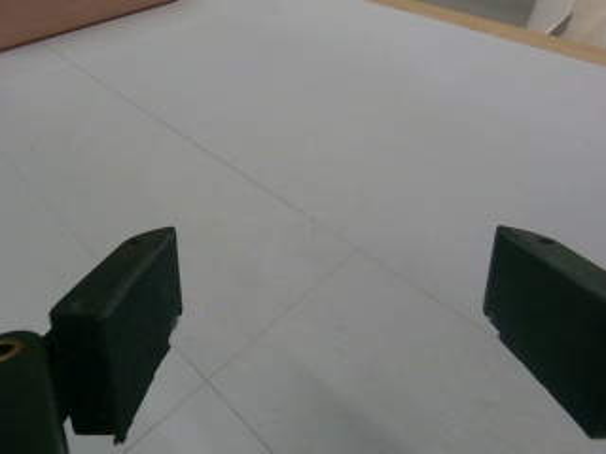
<question>For this image, determine the depth of the surface at <527, 118>. (in centimetres) No need to be exact. Tell me briefly.</question>
<answer>Somewhere near 29 centimetres.</answer>
<question>In terms of distance to the camera, which is greater: the surface at <91, 209> or the surface at <292, 33>? Answer in a sentence.</question>
<answer>I think the surface at <292, 33>.</answer>
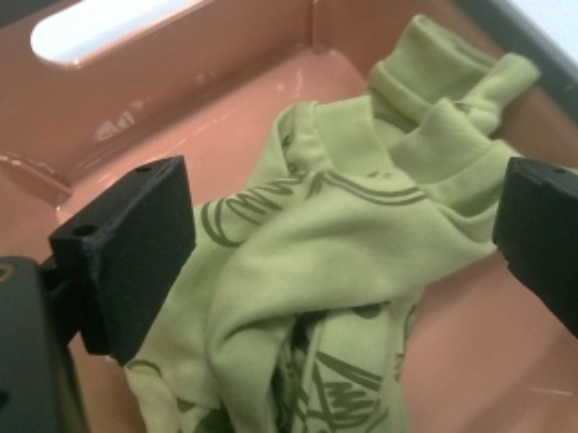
<question>For this image, determine the depth of the surface at <456, 197>. (in centimetres) No need to be exact. Tell me briefly.</question>
<answer>Somewhere near 12 centimetres.</answer>
<question>In terms of distance to the camera, which is greater: the salmon-pink bin @ <206, 82> or the crumpled light green garment @ <342, 262>? Answer in a sentence.</question>
<answer>I think the salmon-pink bin.</answer>
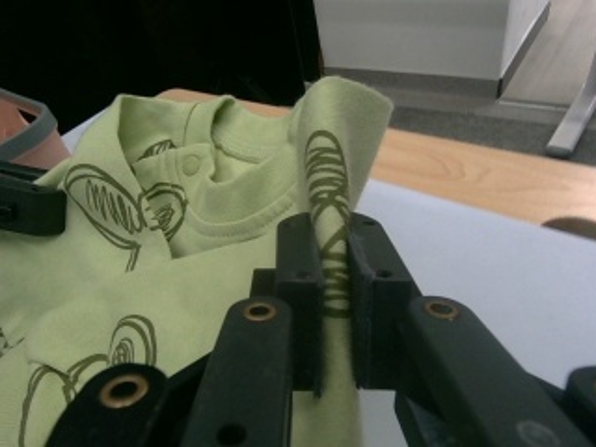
<question>For this image, determine the depth of the surface at <552, 373>. (in centimetres) No need to be exact. Tell me briefly.</question>
<answer>Somewhere near 19 centimetres.</answer>
<question>In terms of distance to the camera, which is greater: the green printed baby garment @ <202, 215> or the surface at <440, 81>? Answer in a sentence.</question>
<answer>I think the surface at <440, 81>.</answer>
